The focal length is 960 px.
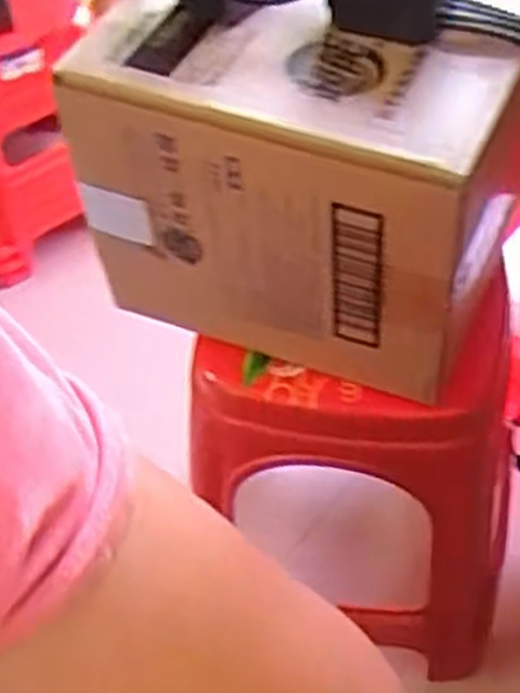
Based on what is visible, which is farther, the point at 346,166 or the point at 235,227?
the point at 235,227

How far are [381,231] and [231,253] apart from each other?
0.125 m

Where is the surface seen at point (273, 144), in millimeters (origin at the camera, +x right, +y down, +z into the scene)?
(10, -123, 603)

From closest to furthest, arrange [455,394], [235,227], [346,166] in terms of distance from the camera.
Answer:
[346,166] < [235,227] < [455,394]

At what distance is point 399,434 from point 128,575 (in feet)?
1.768

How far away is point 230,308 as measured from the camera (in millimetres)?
745

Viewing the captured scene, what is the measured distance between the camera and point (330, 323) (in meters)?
0.708

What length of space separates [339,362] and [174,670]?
1.657 ft

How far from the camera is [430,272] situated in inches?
24.49

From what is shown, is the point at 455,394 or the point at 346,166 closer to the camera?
the point at 346,166

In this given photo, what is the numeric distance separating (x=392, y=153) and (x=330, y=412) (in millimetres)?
242

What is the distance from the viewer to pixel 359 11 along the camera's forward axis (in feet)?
2.153

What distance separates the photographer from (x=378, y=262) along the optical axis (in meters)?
0.639

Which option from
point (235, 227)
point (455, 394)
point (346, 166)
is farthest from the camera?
point (455, 394)

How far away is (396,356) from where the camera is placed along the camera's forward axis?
69.9 cm

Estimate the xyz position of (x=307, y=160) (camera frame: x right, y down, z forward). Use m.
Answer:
(0.031, -0.113, 0.598)

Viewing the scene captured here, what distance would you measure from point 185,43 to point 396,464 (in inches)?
13.88

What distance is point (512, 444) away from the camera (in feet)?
3.441

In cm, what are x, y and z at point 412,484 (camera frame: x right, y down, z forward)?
(12.7, 11.5, 78.1)

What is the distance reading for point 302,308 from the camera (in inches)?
27.84

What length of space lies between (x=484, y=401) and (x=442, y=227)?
232 millimetres

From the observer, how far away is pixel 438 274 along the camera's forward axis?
0.621 meters
